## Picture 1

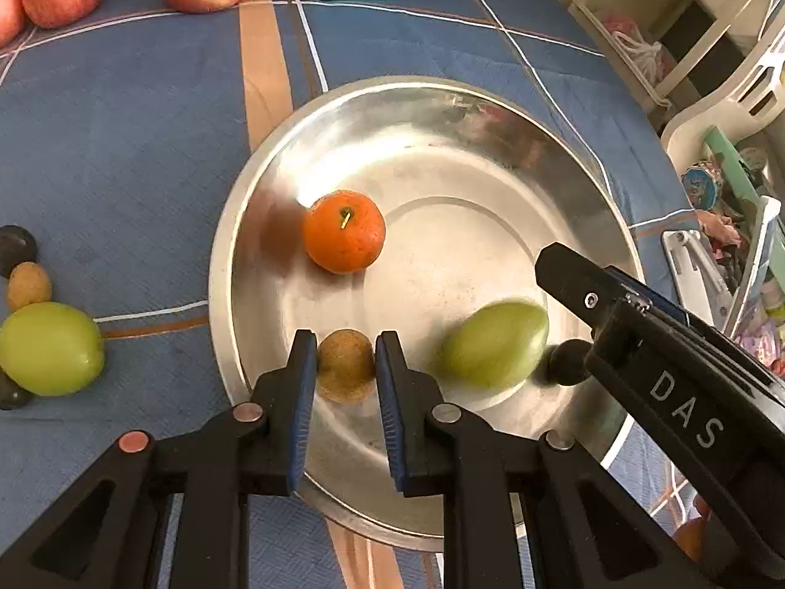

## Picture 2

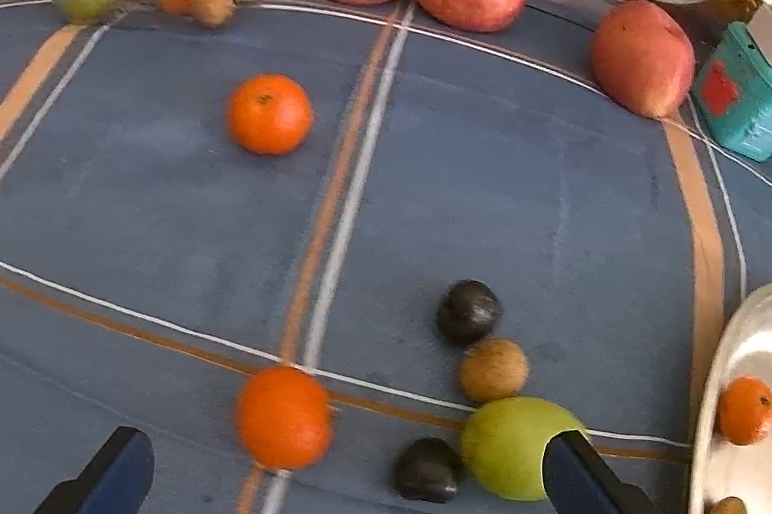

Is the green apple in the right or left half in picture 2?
right
